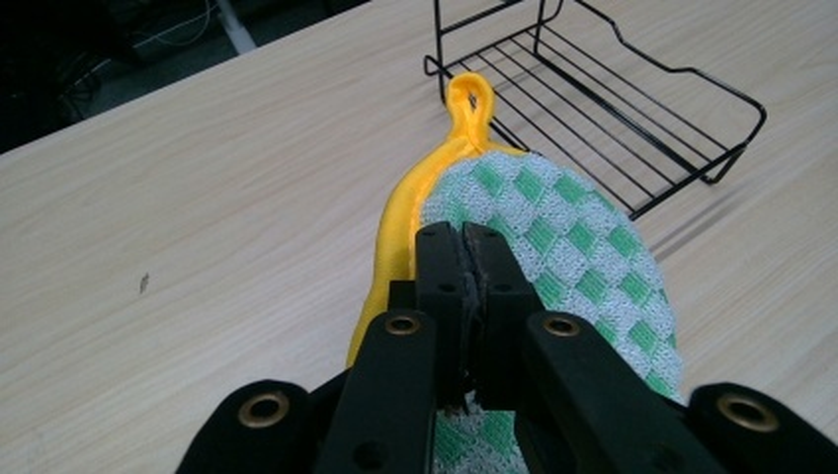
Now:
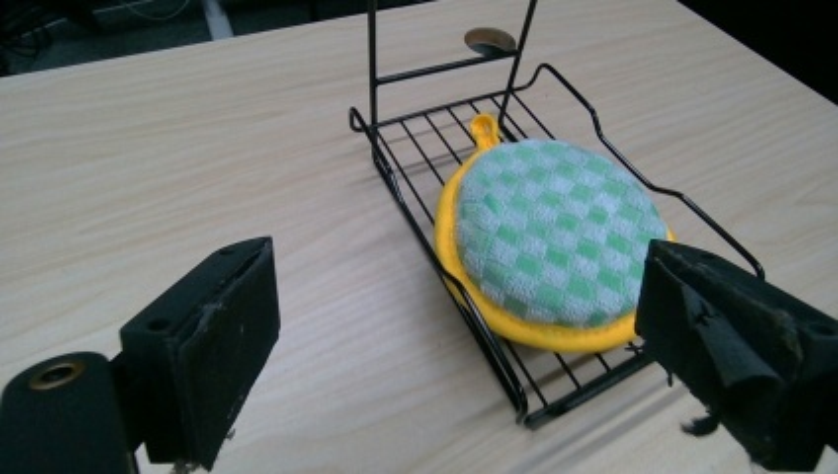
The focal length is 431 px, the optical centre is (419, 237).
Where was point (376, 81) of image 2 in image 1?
[440, 32]
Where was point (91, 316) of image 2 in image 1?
[274, 237]
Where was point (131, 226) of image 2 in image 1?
[278, 176]
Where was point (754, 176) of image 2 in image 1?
[761, 53]
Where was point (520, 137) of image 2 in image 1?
[559, 59]
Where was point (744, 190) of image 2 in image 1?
[753, 66]
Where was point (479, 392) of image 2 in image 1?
hidden
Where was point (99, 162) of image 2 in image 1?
[238, 139]
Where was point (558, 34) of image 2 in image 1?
out of view
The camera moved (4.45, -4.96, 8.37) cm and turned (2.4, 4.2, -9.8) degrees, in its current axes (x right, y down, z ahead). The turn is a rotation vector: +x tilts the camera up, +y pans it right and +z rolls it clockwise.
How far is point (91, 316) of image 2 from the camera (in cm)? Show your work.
Match in image 1: (274, 237)
Lens distortion: small
Corrected for the turn = (274, 237) rotated by (-2.4, -4.2, 9.8) degrees = (239, 227)
Shift in x = 239 - 91 = 148 px
Pixels from centre = 239 - 419 = -180 px
Depth = (focal length · move right - pixels from centre · move ahead) / shift = (431 · 4.45 - (-180) · 8.37) / 148 = (1917.95 - (-1506.6)) / 148 = 3424.55 / 148 = 23.1 cm
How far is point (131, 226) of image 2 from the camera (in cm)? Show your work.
Match in image 1: (278, 176)
Lens distortion: small
Corrected for the turn = (278, 176) rotated by (-2.4, -4.2, 9.8) degrees = (255, 167)
Shift in x = 255 - 131 = 124 px
Pixels from centre = 255 - 419 = -164 px
Depth = (focal length · move right - pixels from centre · move ahead) / shift = (431 · 4.45 - (-164) · 8.37) / 124 = (1917.95 - (-1372.68)) / 124 = 3290.63 / 124 = 26.5 cm
